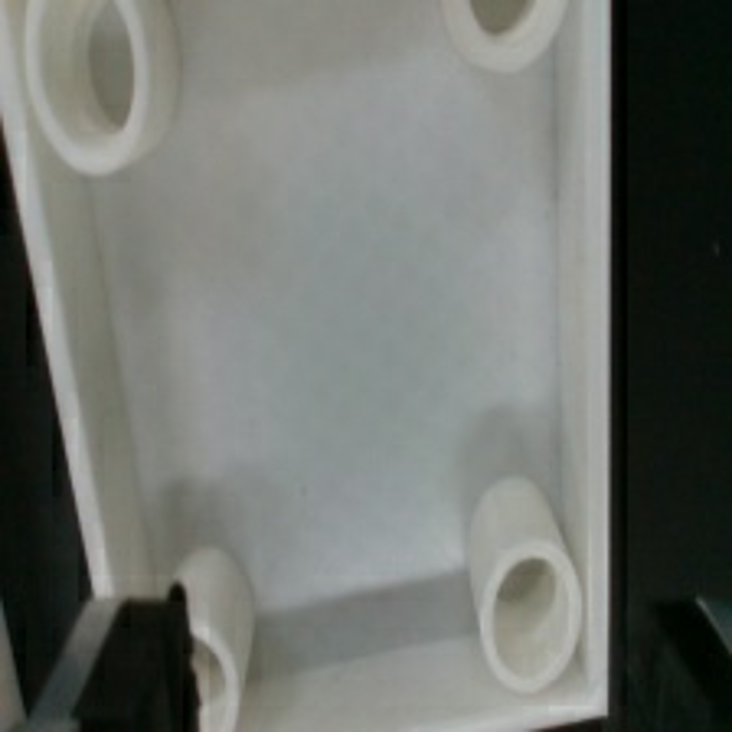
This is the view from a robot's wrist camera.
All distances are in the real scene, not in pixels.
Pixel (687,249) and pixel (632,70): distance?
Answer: Approximately 1.6 inches
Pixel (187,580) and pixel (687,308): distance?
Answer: Approximately 7.3 inches
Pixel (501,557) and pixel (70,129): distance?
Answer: Approximately 6.0 inches
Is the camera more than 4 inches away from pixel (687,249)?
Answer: Yes
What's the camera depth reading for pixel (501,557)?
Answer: Approximately 6.8 inches
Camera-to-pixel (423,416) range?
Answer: Approximately 7.4 inches
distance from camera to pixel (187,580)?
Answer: Approximately 7.3 inches
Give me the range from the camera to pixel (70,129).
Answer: Approximately 5.9 inches
